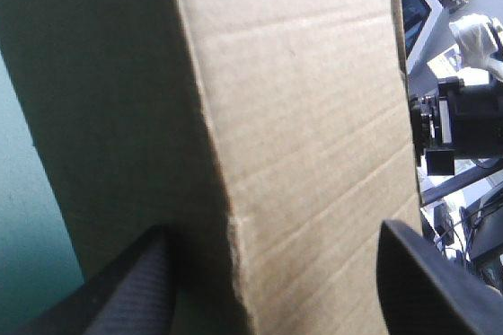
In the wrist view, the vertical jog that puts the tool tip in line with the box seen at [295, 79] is 1.7 inches up.
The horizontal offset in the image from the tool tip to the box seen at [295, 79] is 0.2 inches right.
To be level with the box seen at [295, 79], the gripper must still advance 0.9 inches.
